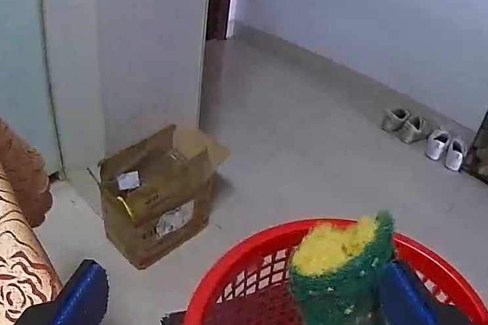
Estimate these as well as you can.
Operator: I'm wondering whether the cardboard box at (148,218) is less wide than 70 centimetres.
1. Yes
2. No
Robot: 1. Yes
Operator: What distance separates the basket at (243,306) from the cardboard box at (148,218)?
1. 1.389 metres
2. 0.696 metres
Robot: 2. 0.696 metres
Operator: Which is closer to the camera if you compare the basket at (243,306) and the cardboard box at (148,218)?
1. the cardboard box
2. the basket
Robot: 2. the basket
